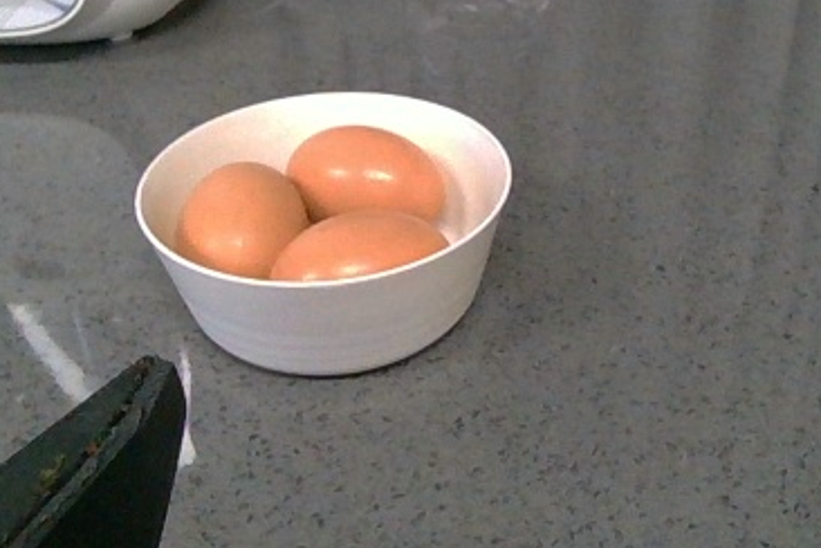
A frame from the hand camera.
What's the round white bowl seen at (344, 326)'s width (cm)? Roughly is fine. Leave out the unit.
10
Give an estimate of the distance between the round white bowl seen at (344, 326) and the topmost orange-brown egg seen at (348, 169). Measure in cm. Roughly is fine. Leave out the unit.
7
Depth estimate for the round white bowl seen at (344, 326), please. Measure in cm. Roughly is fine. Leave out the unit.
25
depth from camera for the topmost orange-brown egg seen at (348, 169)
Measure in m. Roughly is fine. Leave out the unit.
0.30
